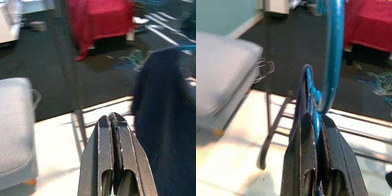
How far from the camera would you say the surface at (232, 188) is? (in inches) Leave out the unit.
30.6

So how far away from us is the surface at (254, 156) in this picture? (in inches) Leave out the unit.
34.6

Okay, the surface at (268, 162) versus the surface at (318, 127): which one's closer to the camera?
surface at (318, 127)

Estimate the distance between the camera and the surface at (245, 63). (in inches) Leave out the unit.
34.0

